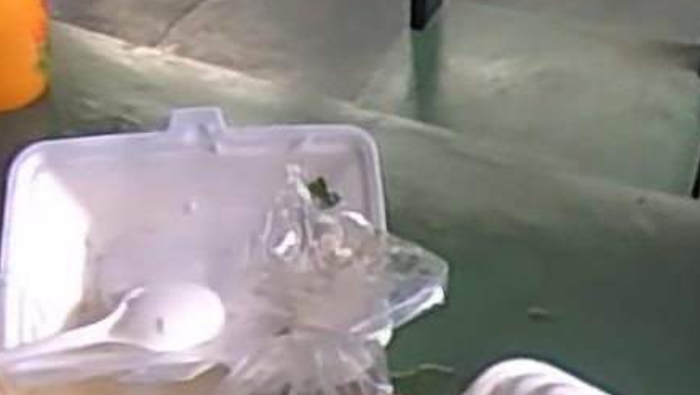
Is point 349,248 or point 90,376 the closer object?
point 349,248

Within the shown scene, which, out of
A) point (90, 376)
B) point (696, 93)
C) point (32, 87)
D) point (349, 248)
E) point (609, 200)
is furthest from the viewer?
point (696, 93)

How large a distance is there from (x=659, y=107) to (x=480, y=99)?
6.75 inches

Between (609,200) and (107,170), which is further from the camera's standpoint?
(609,200)

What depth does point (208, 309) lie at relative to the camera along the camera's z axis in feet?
2.004

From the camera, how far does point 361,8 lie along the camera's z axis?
215.4 centimetres

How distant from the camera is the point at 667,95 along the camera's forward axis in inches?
47.07

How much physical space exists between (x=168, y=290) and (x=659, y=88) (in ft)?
2.394

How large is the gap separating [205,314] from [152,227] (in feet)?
0.174

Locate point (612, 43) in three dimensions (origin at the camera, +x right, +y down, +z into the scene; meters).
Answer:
(0.271, -0.158, 1.281)

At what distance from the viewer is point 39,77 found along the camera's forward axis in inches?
31.08

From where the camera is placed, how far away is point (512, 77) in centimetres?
123.3

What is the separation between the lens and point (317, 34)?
2.153m

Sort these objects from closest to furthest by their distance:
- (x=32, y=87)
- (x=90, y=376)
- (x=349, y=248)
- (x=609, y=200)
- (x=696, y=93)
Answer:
(x=349, y=248)
(x=90, y=376)
(x=609, y=200)
(x=32, y=87)
(x=696, y=93)

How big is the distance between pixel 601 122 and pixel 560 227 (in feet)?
1.727

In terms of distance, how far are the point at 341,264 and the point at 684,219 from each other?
11.50 inches

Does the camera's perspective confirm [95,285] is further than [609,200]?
No

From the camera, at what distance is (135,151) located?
0.619m

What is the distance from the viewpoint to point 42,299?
2.022 feet

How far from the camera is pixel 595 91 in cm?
121.1

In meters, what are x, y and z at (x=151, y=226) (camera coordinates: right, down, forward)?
(-0.098, 0.014, 0.629)

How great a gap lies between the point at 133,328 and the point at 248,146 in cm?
10.2

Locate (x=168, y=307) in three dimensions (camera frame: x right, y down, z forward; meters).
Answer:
(-0.085, 0.052, 0.601)
